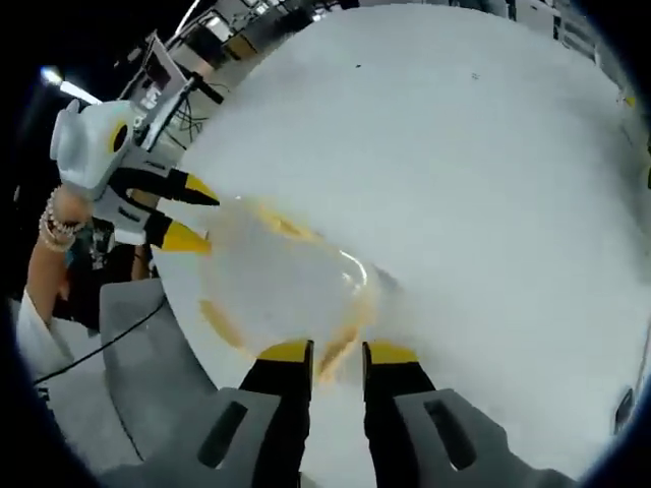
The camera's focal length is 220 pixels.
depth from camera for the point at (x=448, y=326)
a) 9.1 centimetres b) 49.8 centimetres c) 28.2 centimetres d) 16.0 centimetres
d)
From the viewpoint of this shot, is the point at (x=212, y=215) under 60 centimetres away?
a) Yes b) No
a)
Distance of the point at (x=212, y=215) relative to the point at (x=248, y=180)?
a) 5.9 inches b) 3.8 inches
b)
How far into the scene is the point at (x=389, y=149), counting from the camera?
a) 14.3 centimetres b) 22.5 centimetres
b)
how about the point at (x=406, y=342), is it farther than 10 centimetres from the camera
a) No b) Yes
b)
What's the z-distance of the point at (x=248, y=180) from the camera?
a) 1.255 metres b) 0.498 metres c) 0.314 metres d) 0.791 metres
c)
